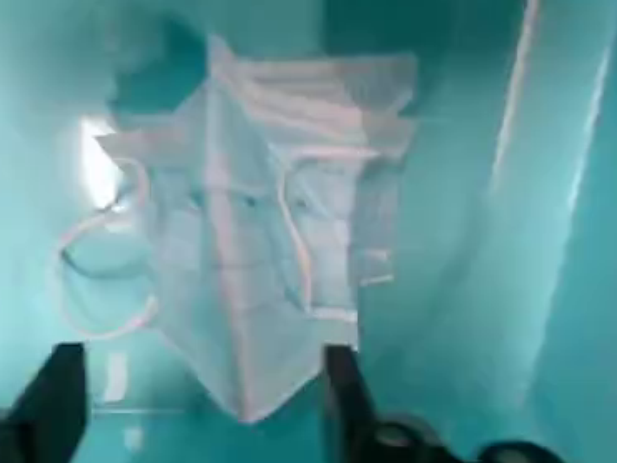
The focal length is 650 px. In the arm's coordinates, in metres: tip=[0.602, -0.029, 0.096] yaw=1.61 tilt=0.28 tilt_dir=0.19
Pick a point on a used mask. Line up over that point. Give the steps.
Used mask: at (256, 253)
Where the gripper would land: (210, 249)
Error right in the image ≈ 0.016 m
Error up in the image ≈ -0.005 m
Image right, in the arm's axes = (cos(yaw), sin(yaw)) = (cos(1.61), sin(1.61)) = (-0.039, 0.999)
Image up, in the arm's axes = (-sin(yaw), cos(yaw)) = (-0.999, -0.039)
Move = error right · image right + error up · image up = 0.016 · (-0.039, 0.999) + (-0.005) · (-0.999, -0.039) = (0.004, 0.016) m
Target = tip + move = (0.602, -0.029) + (0.004, 0.016) = (0.606, -0.013) m
Length of the move = √(0.004² + 0.016²) = 0.016 m
Lined up before the move (within 0.02 m)? 0.016 < 0.02, so yes
